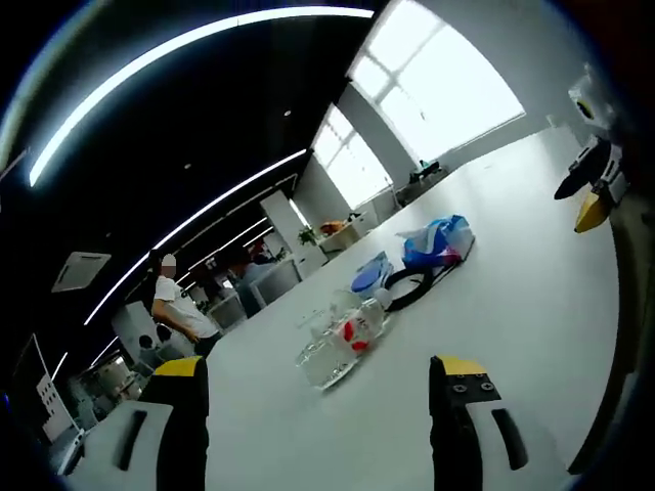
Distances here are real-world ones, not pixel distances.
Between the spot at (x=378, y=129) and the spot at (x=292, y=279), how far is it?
3.00 metres.

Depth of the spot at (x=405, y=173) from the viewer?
3.26 metres.

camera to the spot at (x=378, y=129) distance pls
3.16 metres.

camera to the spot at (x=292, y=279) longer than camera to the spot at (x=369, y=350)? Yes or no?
Yes.

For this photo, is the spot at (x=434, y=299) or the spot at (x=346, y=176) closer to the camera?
The spot at (x=434, y=299).

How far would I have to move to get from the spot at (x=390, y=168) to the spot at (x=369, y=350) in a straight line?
3.82 metres.

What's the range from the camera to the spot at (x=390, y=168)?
3.50 metres.

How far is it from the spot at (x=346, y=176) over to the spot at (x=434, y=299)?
5.01 metres.

